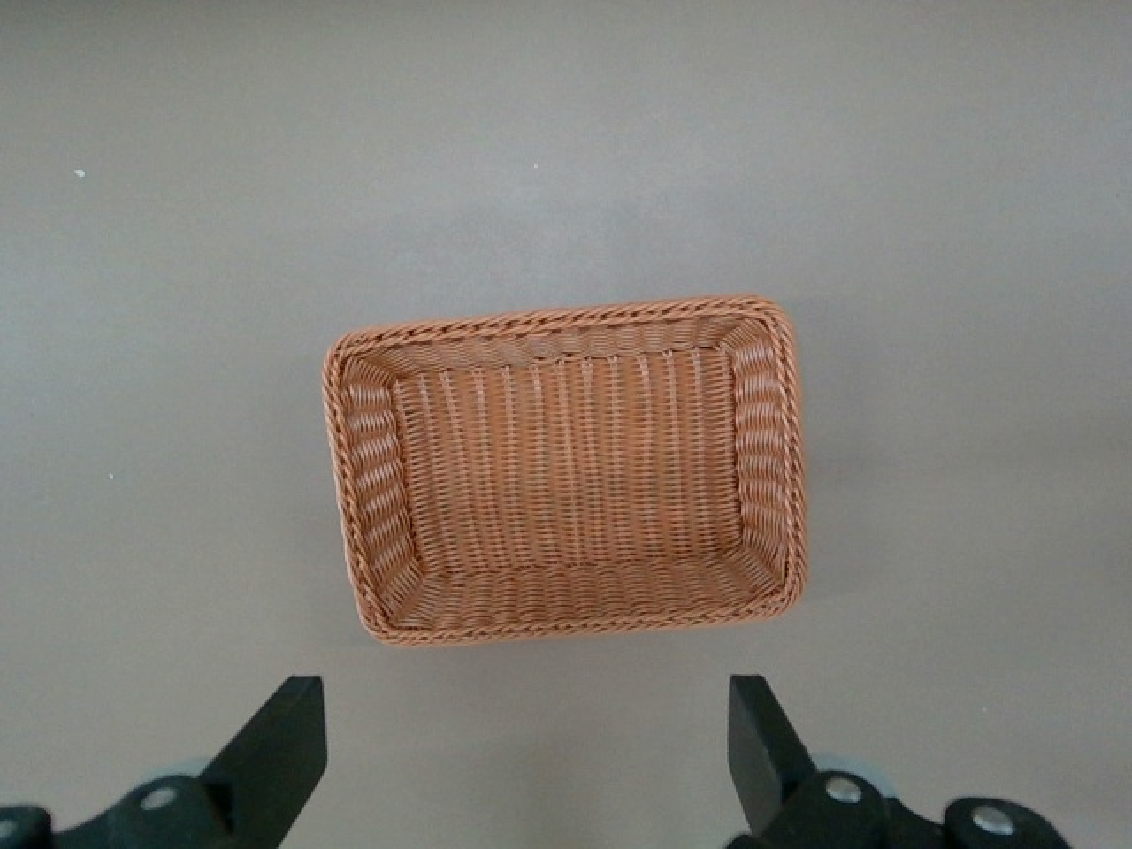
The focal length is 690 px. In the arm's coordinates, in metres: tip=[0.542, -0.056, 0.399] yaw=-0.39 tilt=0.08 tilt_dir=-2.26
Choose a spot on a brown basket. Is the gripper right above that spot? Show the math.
Brown basket: pixel (552, 469)
Going straight down, the gripper lands at: (570, 427)
Gap right in the image: about -0.015 m
Gap up in the image: about -0.033 m
Image right, in the arm's axes = (cos(yaw), sin(yaw)) = (cos(-0.39), sin(-0.39)) = (0.925, -0.380)
Image up, in the arm's axes = (-sin(yaw), cos(yaw)) = (0.380, 0.925)
Move = gap right * image right + gap up * image up = -0.015 * (0.925, -0.380) + (-0.033) * (0.380, 0.925) = (-0.026, -0.025) m
Goal = tip + move = (0.542, -0.056) + (-0.026, -0.025) = (0.516, -0.081) m
Distance to move = sqrt((-0.026)^2 + (-0.025)^2) = 0.036 m
Lined up (within 0.02 m)? 0.036 >= 0.02, so no
